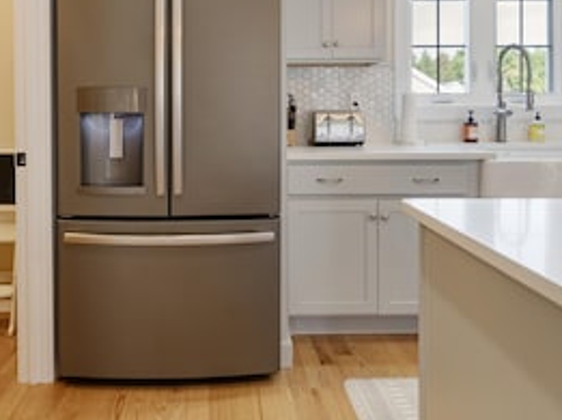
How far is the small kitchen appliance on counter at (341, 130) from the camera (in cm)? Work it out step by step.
Endpoints: (311, 128), (366, 127)
Actual size: about 30.1 cm
Size in pixels = sqrt((366 - 311)^2 + (128 - 127)^2) = 55 px
Focal length: about 600 px
Depth = focal length * actual size / size in pixels = 600 * 30.1 / 55 = 328.4 cm
